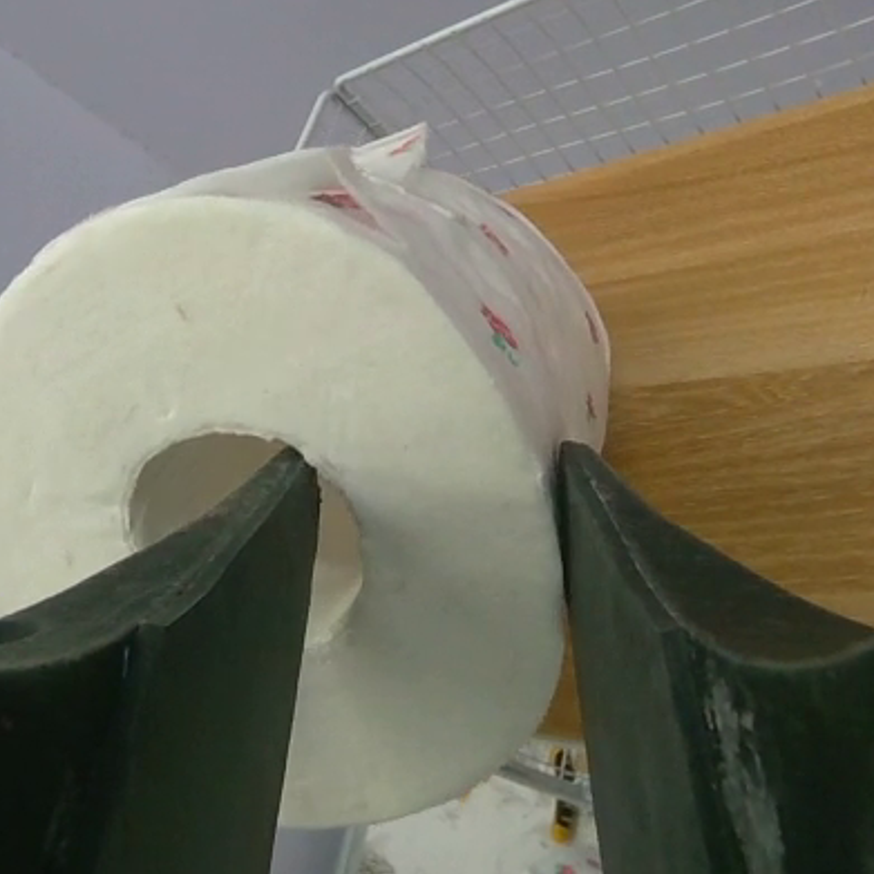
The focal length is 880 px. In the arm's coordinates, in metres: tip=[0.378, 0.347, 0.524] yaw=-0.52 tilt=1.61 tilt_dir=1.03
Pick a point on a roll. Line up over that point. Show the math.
Roll: pixel (347, 307)
Spot straight below the gripper: (435, 467)
Offset right in the image ≈ 0.006 m, ignoring height (the point only appears left of the landing spot because of the viewpoint)
Offset up in the image ≈ 0.012 m
Image right, in the arm's axes = (cos(yaw), sin(yaw)) = (cos(-0.52), sin(-0.52)) = (0.868, -0.497)
Image up, in the arm's axes = (-sin(yaw), cos(yaw)) = (0.497, 0.868)
Move = offset right * image right + offset up * image up = 0.006 * (0.868, -0.497) + 0.012 * (0.497, 0.868) = (0.011, 0.007) m
New position = tip + move = (0.378, 0.347) + (0.011, 0.007) = (0.389, 0.354) m
Distance to move = sqrt(0.011^2 + 0.007^2) = 0.013 m
Lined up before moving (within 0.02 m)? 0.013 < 0.02, so yes
